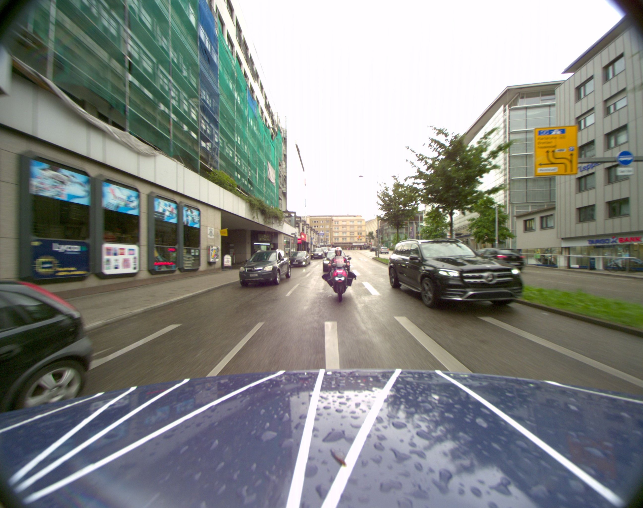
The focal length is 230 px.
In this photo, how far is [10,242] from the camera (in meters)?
6.15

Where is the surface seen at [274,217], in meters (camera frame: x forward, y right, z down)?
(26.29, -5.59, -4.56)

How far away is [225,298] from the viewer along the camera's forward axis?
879 cm

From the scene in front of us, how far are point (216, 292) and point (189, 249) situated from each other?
4.50 metres

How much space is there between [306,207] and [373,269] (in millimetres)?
59143

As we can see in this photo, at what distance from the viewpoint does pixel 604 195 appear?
20491 millimetres

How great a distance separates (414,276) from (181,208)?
12198 mm

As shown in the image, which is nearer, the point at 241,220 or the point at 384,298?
the point at 384,298

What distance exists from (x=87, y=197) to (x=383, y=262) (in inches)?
805

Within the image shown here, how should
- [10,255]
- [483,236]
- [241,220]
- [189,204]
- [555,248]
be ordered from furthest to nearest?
[555,248]
[483,236]
[241,220]
[189,204]
[10,255]

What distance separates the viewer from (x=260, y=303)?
24.6 ft

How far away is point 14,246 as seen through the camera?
6227mm

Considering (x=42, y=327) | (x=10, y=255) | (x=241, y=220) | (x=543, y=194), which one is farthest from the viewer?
(x=543, y=194)

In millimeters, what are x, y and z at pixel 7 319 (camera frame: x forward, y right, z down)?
(1955, -2734, 544)

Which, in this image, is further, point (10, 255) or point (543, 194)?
point (543, 194)

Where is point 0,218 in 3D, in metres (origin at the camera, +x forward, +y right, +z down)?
(6.00, -8.56, -1.01)

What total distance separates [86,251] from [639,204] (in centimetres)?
3523

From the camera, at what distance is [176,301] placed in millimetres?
8003

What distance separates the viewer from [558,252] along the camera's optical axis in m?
28.2

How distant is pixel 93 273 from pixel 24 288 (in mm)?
1742

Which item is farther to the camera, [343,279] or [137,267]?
[137,267]

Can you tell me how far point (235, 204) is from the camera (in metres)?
17.9

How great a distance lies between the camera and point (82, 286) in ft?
25.7
